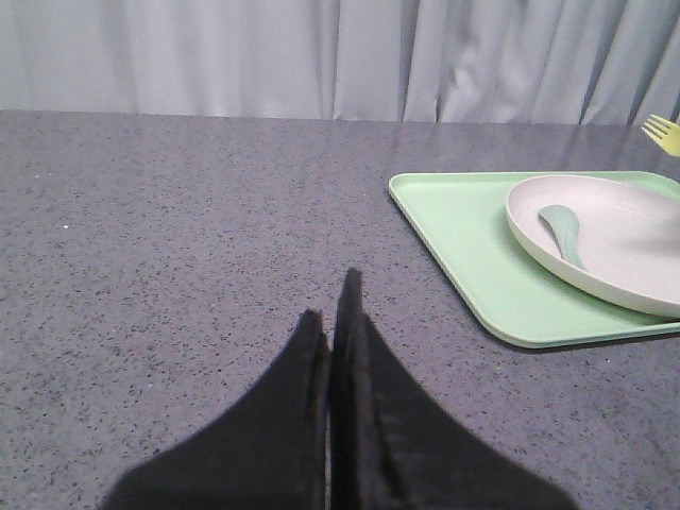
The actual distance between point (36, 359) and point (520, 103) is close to seventy-three centimetres.
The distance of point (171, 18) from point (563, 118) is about sixty-one centimetres.
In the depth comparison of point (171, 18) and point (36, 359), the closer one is point (36, 359).
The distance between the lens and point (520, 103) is eighty-one centimetres.
